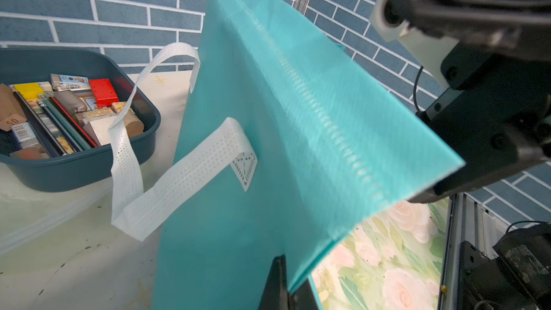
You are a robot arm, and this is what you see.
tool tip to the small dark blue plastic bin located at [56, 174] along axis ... 13 centimeters.
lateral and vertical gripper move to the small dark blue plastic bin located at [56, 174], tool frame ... Left by 26 centimeters, down by 4 centimeters.
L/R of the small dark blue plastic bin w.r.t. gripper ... Left.
